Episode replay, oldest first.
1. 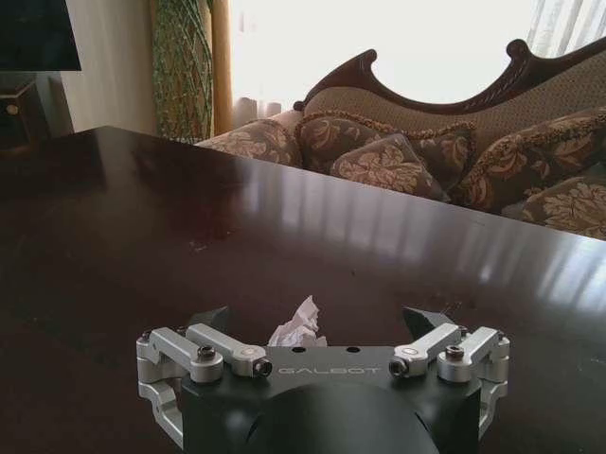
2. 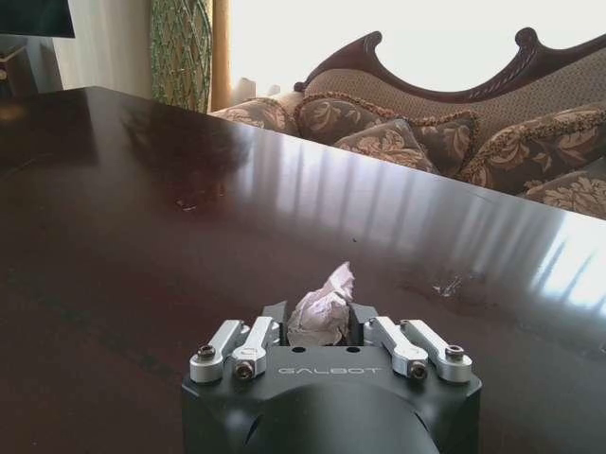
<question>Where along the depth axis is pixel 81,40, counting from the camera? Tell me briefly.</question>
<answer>2.15 metres, roughly.</answer>
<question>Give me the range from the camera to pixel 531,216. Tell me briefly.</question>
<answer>The depth is 0.35 metres.</answer>
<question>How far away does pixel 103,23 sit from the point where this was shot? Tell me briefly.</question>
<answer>Roughly 2.24 metres from the viewpoint.</answer>
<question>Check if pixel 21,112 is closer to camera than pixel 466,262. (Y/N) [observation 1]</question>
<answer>N.</answer>
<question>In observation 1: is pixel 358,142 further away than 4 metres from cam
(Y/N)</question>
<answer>N.</answer>
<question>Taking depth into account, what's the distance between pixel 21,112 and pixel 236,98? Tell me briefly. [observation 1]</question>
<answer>The distance is about 1.28 metres.</answer>
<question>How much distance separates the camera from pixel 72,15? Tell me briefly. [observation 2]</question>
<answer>Its depth is about 2.07 metres.</answer>
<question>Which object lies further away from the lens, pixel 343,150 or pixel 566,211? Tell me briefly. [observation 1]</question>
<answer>Pixel 343,150, by depth.</answer>
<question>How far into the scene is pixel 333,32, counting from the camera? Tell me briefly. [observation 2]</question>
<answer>About 1.71 metres from the camera.</answer>
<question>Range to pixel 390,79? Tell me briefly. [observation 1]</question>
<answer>Estimated at 2.12 metres.</answer>
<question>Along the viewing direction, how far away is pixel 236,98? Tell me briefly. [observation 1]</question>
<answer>Close to 2.64 metres.</answer>
